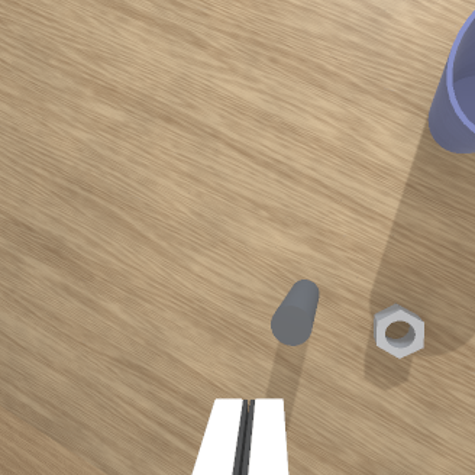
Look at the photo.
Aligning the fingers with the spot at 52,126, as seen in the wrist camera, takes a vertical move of 9.7 cm up.
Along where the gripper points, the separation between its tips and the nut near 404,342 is 14.8 cm.
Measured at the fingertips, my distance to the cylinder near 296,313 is 10.6 cm.
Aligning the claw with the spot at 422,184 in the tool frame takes 13.1 cm to the right and 4.8 cm up.
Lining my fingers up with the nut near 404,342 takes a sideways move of 12.1 cm to the right.
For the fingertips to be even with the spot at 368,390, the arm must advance 15.0 cm.
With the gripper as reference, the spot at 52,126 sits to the left.
